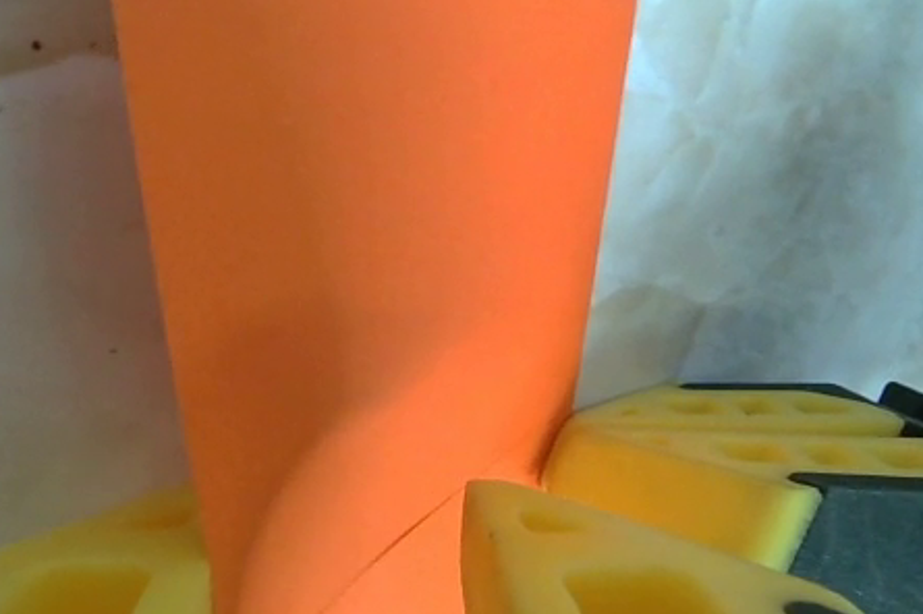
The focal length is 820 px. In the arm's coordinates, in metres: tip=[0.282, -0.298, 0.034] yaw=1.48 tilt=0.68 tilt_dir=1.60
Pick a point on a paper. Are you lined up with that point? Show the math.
Paper: at (368, 129)
Spot straight below the gripper: (338, 496)
Error right in the picture ≈ 0.010 m
Error up in the picture ≈ 0.041 m
Picture right, in the arm's axes = (cos(yaw), sin(yaw)) = (cos(1.48), sin(1.48)) = (0.091, 0.996)
Picture up, in the arm's axes = (-sin(yaw), cos(yaw)) = (-0.996, 0.091)
Move = error right × picture right + error up × picture up = 0.010 × (0.091, 0.996) + 0.041 × (-0.996, 0.091) = (-0.040, 0.014) m
New position = tip + move = (0.282, -0.298) + (-0.040, 0.014) = (0.242, -0.284) m
Distance to move = √((-0.040)² + 0.014²) = 0.042 m
Lined up (within 0.02 m)? 0.042 ≥ 0.02, so no
